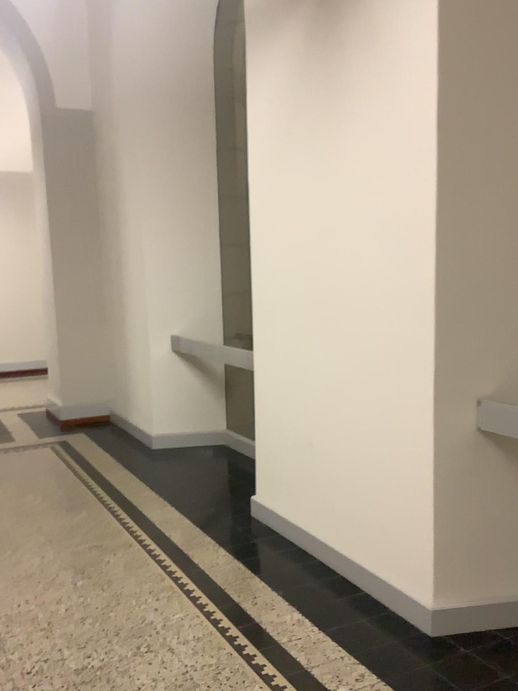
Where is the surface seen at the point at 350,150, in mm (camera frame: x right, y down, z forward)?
(398, -852, 3166)

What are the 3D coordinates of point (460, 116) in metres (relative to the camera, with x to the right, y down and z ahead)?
(0.76, -0.86, 2.74)

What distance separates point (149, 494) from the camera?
4.64 metres

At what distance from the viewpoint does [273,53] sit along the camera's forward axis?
3.75 m

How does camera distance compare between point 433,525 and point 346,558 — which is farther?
point 346,558

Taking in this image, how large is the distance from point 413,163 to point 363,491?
146 cm

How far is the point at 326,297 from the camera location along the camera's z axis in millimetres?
3446

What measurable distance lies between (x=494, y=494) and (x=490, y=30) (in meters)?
1.79

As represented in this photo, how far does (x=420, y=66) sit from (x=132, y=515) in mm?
2935

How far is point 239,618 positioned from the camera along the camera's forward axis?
3.03m

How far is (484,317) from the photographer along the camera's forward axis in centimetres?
283

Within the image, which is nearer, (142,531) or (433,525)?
(433,525)

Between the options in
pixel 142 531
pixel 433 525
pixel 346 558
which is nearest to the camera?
pixel 433 525

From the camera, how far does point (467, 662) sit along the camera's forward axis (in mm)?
2668

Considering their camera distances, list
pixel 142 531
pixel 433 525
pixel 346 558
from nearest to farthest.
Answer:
pixel 433 525, pixel 346 558, pixel 142 531

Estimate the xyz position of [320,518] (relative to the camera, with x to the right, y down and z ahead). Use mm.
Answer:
(311, 881, 3633)

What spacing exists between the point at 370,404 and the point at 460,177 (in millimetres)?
1039

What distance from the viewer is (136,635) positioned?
9.55ft

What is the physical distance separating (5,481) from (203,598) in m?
2.28

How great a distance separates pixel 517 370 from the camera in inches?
113

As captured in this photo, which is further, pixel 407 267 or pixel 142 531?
pixel 142 531

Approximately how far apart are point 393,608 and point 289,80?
2546 mm

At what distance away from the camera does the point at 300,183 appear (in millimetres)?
3572
